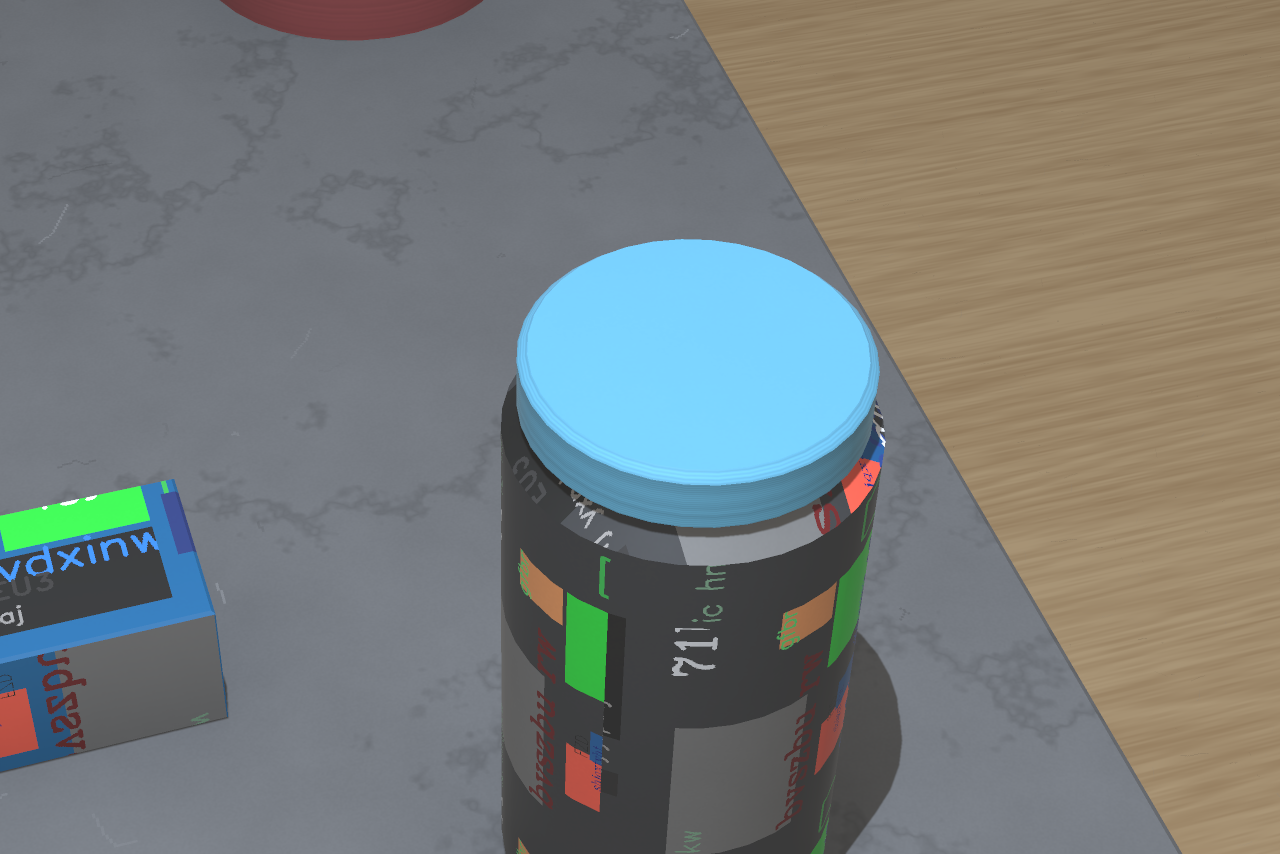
Input: How far is the spot at (1172, 82) from me, looking through this camera?
Output: About 2240 mm
Input: what is distance of the spot at (118, 795) to the camera
Output: About 570 mm
Input: How much distance lies between the spot at (624, 615) and the jar at (683, 553), point to point?
Output: About 21 mm
Input: Tell me how far into the scene the jar at (683, 553) sits, measured from the camera.
Output: About 448 mm
Input: What's the distance between the spot at (654, 473) and the spot at (871, 473)?
Output: About 50 mm
Input: Based on this photo, what's the distance between the spot at (556, 495) and the spot at (118, 795)?
Output: About 173 mm
Input: Measure how far the spot at (1172, 82) and the spot at (1033, 109) are from each other.
Output: About 143 mm
Input: Estimate the distance between the camera and the spot at (556, 495).
Output: About 456 mm
